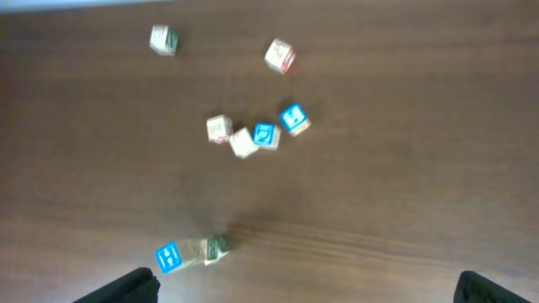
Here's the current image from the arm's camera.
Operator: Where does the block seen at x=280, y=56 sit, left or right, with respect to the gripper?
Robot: left
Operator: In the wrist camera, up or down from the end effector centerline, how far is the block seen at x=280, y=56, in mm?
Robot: up 35 mm
